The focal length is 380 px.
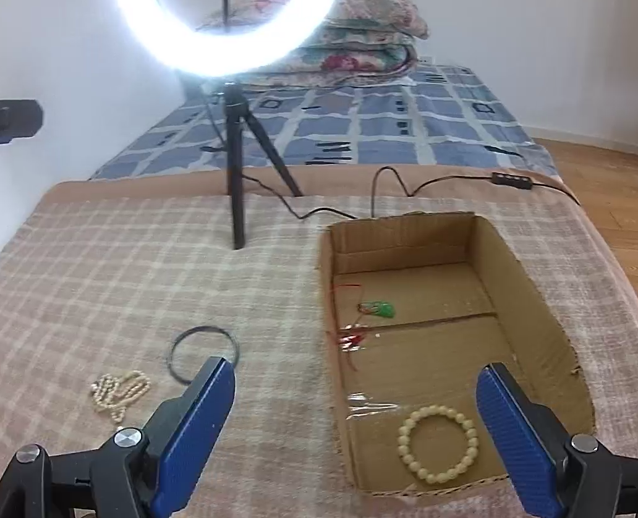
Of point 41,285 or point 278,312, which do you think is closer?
point 278,312

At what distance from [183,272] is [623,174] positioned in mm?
1704

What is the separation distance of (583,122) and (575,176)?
438 mm

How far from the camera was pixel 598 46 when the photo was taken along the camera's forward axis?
1138mm

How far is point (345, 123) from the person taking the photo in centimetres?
82.7

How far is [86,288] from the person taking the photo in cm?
42.3

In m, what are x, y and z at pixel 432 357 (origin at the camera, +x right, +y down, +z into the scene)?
(0.096, 0.085, 0.308)

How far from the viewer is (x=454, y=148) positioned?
67.9 cm

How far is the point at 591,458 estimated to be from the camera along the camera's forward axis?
5.6 centimetres

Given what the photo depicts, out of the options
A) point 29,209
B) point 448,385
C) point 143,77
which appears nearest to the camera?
point 448,385

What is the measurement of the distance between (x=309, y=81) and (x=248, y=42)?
801mm

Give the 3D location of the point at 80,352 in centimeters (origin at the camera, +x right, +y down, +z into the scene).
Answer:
(-26.0, 9.9, 34.5)

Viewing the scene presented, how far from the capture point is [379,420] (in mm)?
266

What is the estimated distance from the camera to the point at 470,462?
0.222 metres

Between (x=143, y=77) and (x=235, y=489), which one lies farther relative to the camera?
(x=143, y=77)

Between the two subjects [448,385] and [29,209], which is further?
[29,209]

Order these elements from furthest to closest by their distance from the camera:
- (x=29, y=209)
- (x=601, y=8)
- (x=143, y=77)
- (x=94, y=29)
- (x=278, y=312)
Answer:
(x=601, y=8), (x=143, y=77), (x=94, y=29), (x=29, y=209), (x=278, y=312)

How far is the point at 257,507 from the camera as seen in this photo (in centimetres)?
22.6

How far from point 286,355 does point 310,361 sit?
0.075 feet

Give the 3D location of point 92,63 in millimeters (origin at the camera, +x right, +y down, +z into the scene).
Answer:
(-547, -457, 697)

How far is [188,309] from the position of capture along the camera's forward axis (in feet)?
1.261

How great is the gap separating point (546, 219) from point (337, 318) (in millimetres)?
328

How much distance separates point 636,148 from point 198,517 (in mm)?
2187
